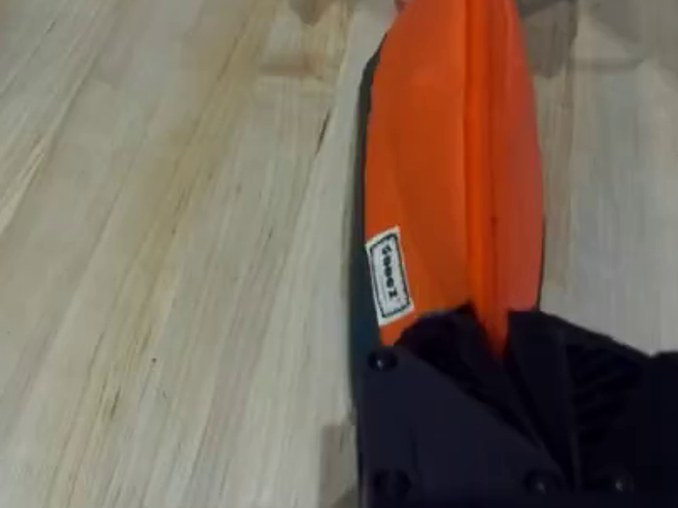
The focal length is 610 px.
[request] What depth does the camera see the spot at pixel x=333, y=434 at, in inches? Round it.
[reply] 10 in from the camera.
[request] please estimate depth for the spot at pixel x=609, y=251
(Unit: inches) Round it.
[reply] I'd estimate 12 in.
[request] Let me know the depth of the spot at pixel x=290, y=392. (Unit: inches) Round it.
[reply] It's 10 in away.
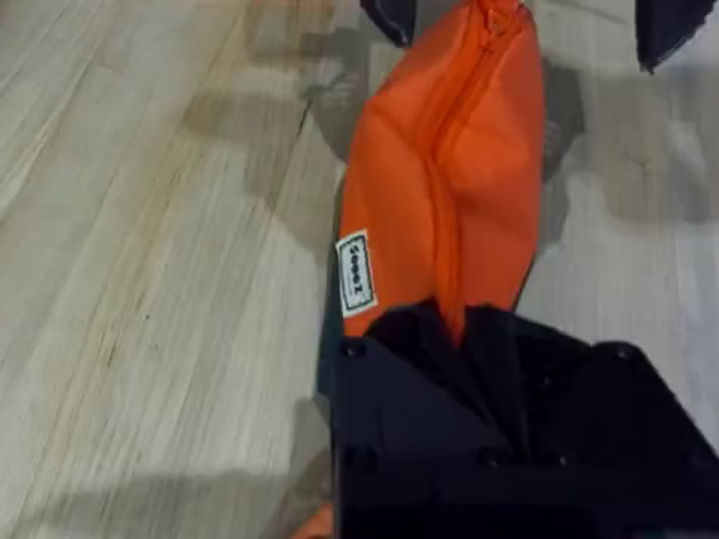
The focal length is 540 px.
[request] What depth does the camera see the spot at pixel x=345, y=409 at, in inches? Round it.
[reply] 5 in from the camera.
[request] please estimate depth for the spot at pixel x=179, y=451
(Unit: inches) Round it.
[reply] I'd estimate 9 in.
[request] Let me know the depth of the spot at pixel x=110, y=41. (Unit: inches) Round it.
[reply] It's 13 in away.
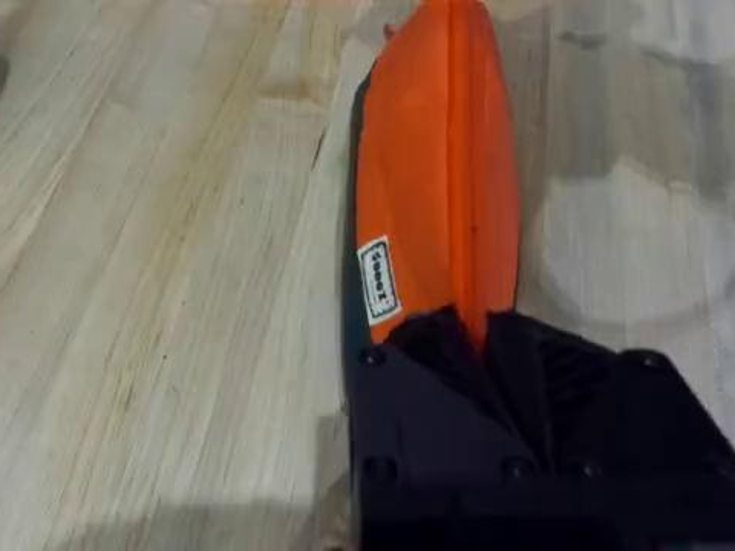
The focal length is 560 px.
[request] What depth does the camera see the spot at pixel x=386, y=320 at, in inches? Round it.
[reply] 9 in from the camera.
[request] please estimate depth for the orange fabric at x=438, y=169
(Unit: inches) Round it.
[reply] I'd estimate 9 in.
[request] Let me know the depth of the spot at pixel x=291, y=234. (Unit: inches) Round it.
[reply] It's 12 in away.
